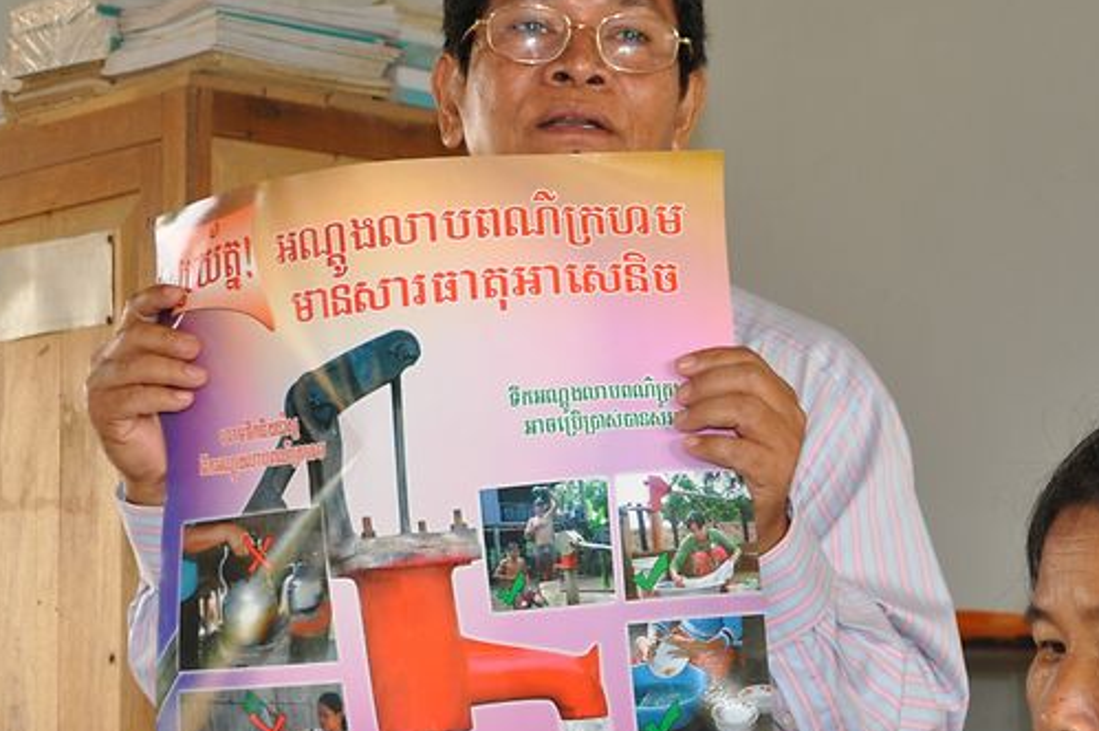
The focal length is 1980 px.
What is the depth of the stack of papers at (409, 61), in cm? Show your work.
Endpoints: (405, 3), (421, 108)
Actual span ≈ 17.7 cm
Span in the image = √((421 - 405)² + (108 - 3)²) = 106 px
Distance from the camera = focal length × actual span / span in the image = 1980 × 17.7 / 106 = 330.6 cm
